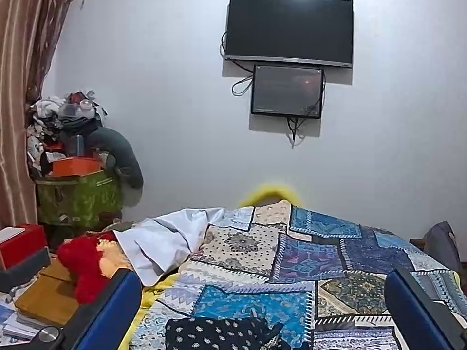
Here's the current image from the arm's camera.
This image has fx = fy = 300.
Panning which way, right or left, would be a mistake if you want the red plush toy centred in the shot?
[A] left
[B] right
B
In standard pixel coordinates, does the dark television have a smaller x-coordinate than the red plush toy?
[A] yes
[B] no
B
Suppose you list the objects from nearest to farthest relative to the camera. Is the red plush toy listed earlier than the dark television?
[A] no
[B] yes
B
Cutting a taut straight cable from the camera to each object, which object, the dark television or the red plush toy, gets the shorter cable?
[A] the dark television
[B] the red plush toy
B
